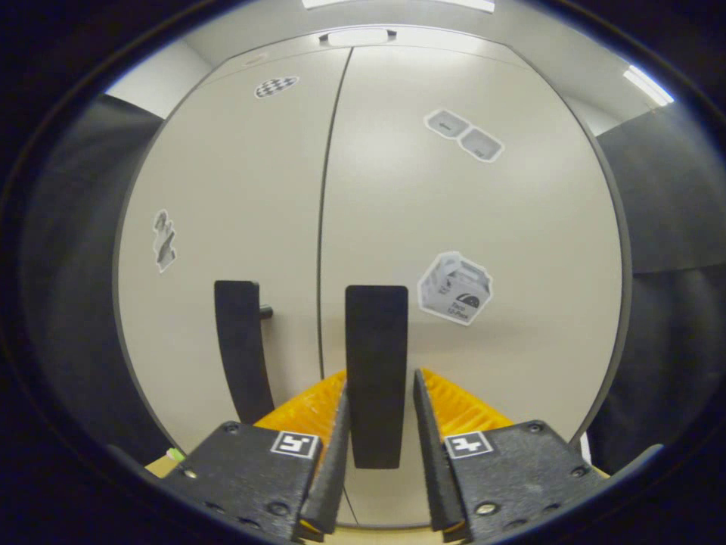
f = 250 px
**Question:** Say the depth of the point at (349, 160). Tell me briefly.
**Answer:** Depth: 15.4 cm.

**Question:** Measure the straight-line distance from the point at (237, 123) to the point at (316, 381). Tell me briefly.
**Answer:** Just about 26.3 cm.

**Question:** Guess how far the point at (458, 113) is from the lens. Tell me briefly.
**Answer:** Depth: 15.0 cm.

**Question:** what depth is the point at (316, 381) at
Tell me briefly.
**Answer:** Estimated at 14.9 cm.

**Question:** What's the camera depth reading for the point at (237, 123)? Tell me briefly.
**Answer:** Maybe 16.6 cm.

